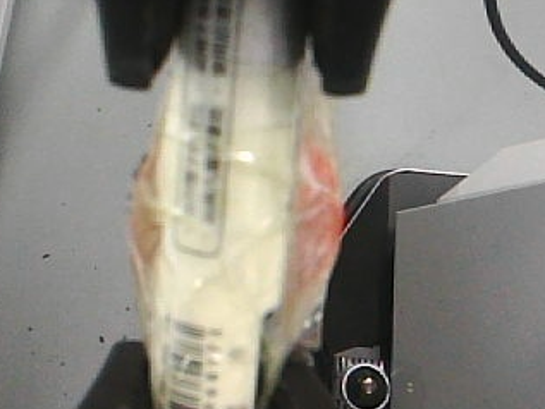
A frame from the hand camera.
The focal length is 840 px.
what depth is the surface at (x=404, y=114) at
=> About 116.4 cm
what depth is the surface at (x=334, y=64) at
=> About 8.4 cm
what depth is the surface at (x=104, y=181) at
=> About 110.6 cm
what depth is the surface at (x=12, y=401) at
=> About 102.0 cm
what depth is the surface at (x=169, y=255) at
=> About 9.4 cm
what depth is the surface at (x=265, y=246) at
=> About 9.3 cm
